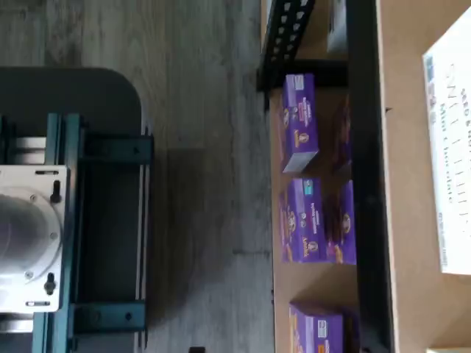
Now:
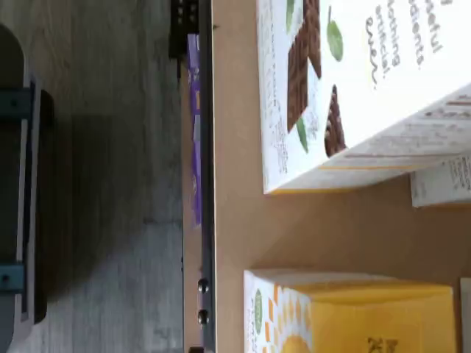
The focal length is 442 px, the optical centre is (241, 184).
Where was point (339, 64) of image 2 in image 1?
out of view
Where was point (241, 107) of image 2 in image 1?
[415, 186]
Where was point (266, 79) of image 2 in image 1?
[452, 165]
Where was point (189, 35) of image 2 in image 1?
[289, 76]
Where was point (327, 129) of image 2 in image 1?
out of view
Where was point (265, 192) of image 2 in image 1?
[443, 270]
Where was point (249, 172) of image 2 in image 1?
[426, 251]
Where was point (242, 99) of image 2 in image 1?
[415, 178]
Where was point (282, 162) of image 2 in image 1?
out of view
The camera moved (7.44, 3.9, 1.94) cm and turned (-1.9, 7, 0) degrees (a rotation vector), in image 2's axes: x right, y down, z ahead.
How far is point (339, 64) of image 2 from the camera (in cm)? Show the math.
Match in image 1: out of view, so can't triangulate
Depth by eye ~ 13.9 cm
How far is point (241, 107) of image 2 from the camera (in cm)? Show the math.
Match in image 1: (415, 186)
Lens distortion: small
With the camera's turn undone = (415, 186) rotated by (1.9, -7, 0) degrees = (355, 172)
Disparity in x = 355 - 241 = 114 px
Pixels from centre = 355 - 241 = 114 px
Depth = (focal length * move right - pixels from centre * move ahead) / disparity = (442 * 7.44 - 114 * 1.94) / 114 = (3288.48 - 221.16) / 114 = 3067.32 / 114 = 26.9 cm
